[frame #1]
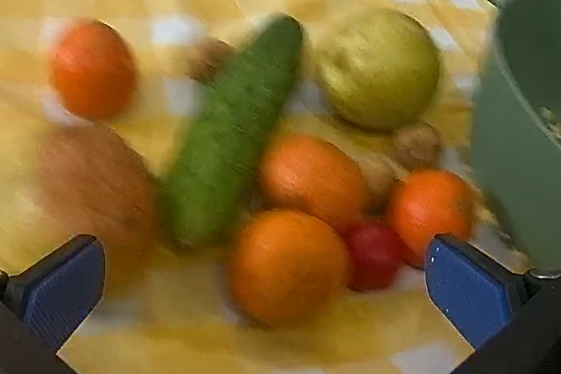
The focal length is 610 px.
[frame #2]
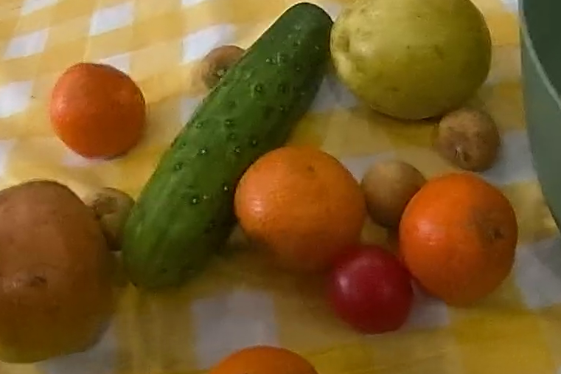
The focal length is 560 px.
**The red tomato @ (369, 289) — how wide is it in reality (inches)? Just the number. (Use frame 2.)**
1.2

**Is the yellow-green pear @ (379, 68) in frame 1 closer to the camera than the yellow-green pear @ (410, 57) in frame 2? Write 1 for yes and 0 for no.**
0

